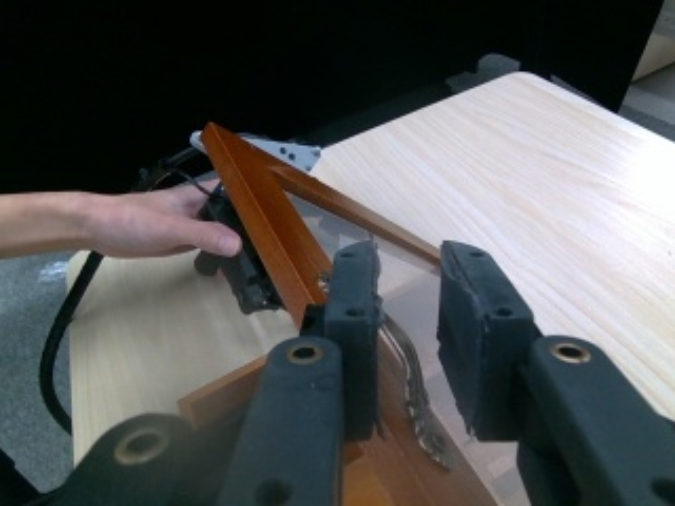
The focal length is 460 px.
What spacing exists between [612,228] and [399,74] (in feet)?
3.475

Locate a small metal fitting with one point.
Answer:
(410,386)

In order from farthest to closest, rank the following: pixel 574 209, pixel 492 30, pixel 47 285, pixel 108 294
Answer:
1. pixel 47 285
2. pixel 492 30
3. pixel 108 294
4. pixel 574 209

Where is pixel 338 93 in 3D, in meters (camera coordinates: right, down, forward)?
(0.005, -0.435, 1.252)

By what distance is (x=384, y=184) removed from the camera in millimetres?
485

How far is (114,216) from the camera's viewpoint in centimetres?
34.6

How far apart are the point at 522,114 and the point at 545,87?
6.9 centimetres

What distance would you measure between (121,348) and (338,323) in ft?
1.229

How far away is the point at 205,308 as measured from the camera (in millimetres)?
413

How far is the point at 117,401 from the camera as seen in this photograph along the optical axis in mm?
364

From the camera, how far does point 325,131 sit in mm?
1312

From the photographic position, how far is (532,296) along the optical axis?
0.352 metres

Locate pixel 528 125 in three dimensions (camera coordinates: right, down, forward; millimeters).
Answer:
(218, -146, 508)

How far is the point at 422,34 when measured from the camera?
50.79 inches

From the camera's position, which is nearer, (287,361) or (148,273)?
(287,361)

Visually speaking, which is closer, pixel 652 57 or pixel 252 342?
pixel 252 342

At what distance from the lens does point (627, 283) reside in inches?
13.42

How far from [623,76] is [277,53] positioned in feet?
3.319
